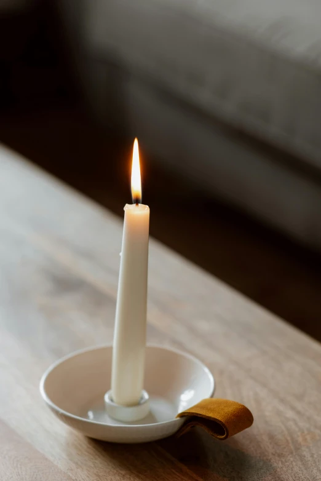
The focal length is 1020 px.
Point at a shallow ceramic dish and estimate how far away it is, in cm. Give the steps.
Location: (93, 382)
Edge pixels: (42, 396), (213, 390)
Apparent size = sqrt((213 - 42)^2 + (396 - 390)^2) = 171 px
Actual size ≈ 12.5 cm
Distance from the camera = focal length * actual size / apparent size = 1020 * 12.5 / 171 = 74.6 cm
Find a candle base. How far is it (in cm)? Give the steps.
Location: (127, 409)
Edge pixels: (105, 408), (149, 409)
Apparent size = sqrt((149 - 105)^2 + (409 - 408)^2) = 44 px
Actual size ≈ 3.1 cm
Distance from the camera = focal length * actual size / apparent size = 1020 * 3.1 / 44 = 71.9 cm
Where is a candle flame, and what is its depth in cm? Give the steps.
Location: (136, 175)
Edge pixels: (135, 138), (136, 205)
Apparent size = sqrt((136 - 135)^2 + (205 - 138)^2) = 67 px
Actual size ≈ 4.4 cm
Distance from the camera = focal length * actual size / apparent size = 1020 * 4.4 / 67 = 67.0 cm
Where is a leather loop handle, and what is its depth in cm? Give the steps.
Location: (217, 417)
Edge pixels: (176, 417), (253, 417)
Apparent size = 253 - 176 = 77 px
Actual size ≈ 5.1 cm
Distance from the camera = focal length * actual size / apparent size = 1020 * 5.1 / 77 = 67.6 cm
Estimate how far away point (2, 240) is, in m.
0.967
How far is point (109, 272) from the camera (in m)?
0.923
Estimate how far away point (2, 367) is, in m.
0.781
